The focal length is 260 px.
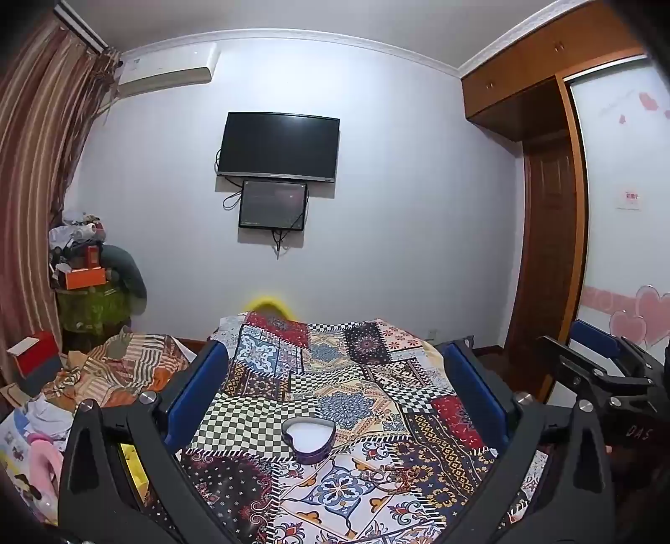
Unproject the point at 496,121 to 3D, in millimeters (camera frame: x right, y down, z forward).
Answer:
(1318, -1211, 1549)

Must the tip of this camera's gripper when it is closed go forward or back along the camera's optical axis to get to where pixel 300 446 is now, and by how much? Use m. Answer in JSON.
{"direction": "forward", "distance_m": 0.236}

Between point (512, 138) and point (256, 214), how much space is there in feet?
7.530

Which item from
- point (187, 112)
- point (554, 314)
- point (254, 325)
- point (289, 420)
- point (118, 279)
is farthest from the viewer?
point (554, 314)

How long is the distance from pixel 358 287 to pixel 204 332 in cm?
110.0

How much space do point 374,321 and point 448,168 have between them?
135.2 centimetres

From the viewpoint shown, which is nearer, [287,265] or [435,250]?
[287,265]

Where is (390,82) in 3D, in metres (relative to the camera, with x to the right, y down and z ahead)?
(0.403, -1.397, 1.523)

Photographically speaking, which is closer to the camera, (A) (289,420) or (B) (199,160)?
(A) (289,420)

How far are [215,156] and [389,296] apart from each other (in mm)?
1505

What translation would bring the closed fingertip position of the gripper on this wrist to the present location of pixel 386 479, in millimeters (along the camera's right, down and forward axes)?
(75, 277, 151)

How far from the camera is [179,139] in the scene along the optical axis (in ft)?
4.370

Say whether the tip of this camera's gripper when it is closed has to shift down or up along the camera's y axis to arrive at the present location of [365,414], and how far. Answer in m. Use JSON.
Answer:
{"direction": "down", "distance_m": 0.262}

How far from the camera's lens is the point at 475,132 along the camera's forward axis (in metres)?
1.704

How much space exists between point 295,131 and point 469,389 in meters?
1.634

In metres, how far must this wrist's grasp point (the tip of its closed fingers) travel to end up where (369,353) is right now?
0.822

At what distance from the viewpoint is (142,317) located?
1443 mm

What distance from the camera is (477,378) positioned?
0.079 meters

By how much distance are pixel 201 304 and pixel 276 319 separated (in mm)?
838

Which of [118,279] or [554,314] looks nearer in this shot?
[118,279]

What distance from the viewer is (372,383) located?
24.58 inches

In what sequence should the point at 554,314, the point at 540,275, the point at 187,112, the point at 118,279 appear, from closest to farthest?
the point at 118,279 < the point at 187,112 < the point at 554,314 < the point at 540,275

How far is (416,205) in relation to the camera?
5.557ft

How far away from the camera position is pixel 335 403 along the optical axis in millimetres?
516

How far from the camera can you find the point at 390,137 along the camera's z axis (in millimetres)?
1592

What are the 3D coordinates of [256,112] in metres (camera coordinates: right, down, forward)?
(-0.503, -0.986, 1.347)

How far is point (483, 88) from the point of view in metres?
1.360
